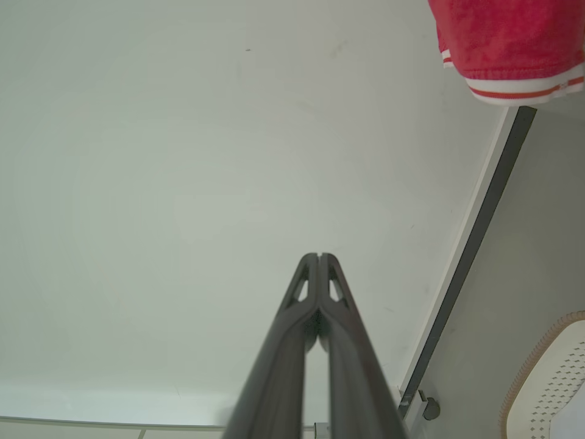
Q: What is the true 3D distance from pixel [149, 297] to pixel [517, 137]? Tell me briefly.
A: A straight line from pixel [149, 297] to pixel [517, 137] would be 0.972m long.
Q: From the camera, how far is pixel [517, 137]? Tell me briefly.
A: Along the camera's viewing axis, pixel [517, 137] is 0.598m out.
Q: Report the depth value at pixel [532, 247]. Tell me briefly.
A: The distance between the lens and pixel [532, 247] is 0.564m.
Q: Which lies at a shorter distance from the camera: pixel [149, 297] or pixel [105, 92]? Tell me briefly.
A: Depth-wise, of pixel [149, 297] and pixel [105, 92], the nearer is pixel [105, 92].
